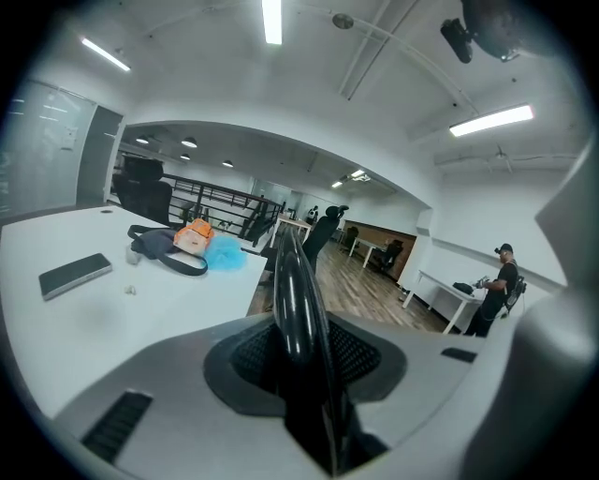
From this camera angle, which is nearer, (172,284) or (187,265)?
(172,284)

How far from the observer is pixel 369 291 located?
2524mm

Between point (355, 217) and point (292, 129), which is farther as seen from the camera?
point (355, 217)

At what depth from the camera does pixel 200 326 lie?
19.0 centimetres

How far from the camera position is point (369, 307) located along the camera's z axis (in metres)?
1.905

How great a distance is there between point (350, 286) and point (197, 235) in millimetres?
2589

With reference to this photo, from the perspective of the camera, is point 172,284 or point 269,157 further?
point 269,157

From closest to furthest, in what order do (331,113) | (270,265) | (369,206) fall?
(270,265) → (331,113) → (369,206)

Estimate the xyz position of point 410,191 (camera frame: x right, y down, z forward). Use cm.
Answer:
(236.3, -110.9, 255.4)

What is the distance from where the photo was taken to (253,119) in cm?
203.6

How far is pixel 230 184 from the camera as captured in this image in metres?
4.178

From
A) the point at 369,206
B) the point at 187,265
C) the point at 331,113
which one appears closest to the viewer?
the point at 187,265

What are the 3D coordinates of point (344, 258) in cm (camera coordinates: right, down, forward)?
(141.2, 52.5, 454.6)

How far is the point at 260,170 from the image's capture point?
4141 millimetres

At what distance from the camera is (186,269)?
0.287m

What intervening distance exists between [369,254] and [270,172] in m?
4.038

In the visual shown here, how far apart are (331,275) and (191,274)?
2.711 meters

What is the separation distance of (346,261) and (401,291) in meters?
1.766

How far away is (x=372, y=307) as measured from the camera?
6.403 feet

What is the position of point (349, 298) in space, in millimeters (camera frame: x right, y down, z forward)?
(730, 866, 2038)

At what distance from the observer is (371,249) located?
4.105m

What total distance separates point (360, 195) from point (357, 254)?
217.6 cm

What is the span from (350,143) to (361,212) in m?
3.068
